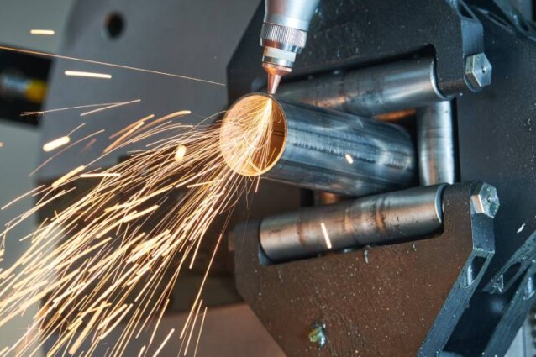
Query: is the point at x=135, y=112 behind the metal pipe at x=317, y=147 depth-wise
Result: Yes
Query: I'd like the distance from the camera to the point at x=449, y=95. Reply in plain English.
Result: Close to 919 millimeters.
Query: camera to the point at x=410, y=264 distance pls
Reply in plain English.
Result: I'd estimate 909 millimeters.
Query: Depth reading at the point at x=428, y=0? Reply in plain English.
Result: About 922 millimeters from the camera.
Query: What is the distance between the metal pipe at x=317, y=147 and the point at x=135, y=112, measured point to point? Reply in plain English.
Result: 241 millimeters
